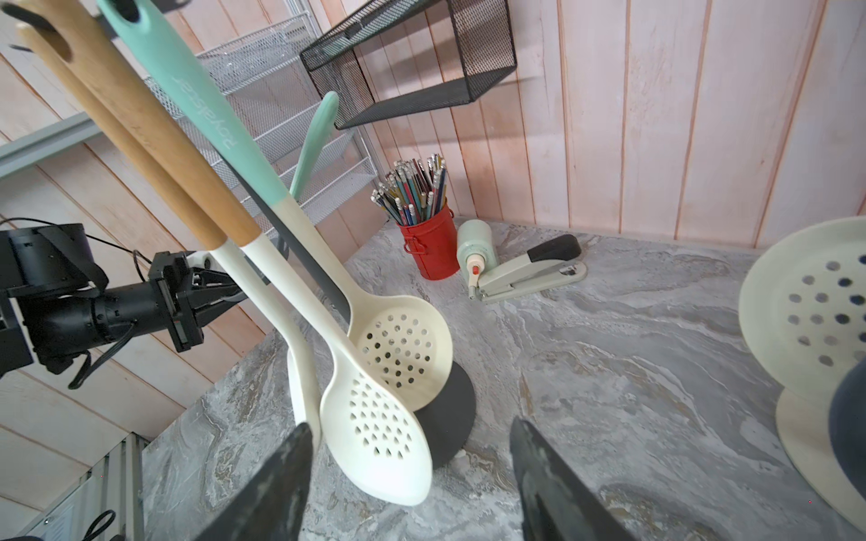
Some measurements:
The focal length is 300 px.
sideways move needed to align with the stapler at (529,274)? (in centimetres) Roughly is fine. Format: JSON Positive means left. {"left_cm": -16}
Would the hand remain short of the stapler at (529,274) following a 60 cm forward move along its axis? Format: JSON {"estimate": false}
